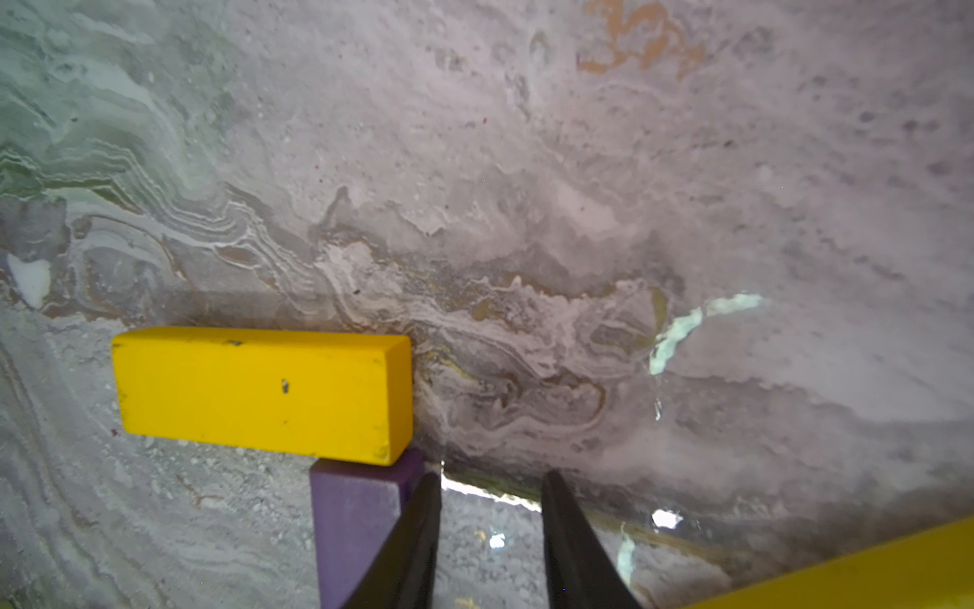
Q: Is it a move to the right to line the TCP up with the yellow block at pixel 269,390?
A: no
Q: The yellow block at pixel 269,390: how far in front of the fingers, along the direction the hand points? [millimetres] Answer in a sentence.
A: It's 10 mm.
Q: Guess how far the purple block at pixel 360,496 is from the lens. [millimetres] Answer in a sentence.
A: The purple block at pixel 360,496 sits about 92 mm away.
Q: Left/right offset of the purple block at pixel 360,496 with respect to the end effector? [millimetres] Tell me briefly.
A: 35 mm to the left or so.
